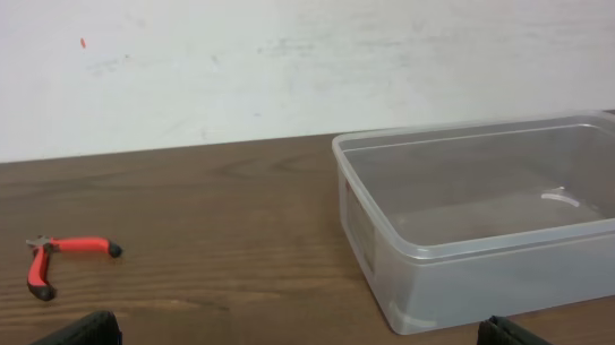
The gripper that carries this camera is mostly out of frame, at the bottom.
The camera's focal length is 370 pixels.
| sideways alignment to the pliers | Left by 266 mm |
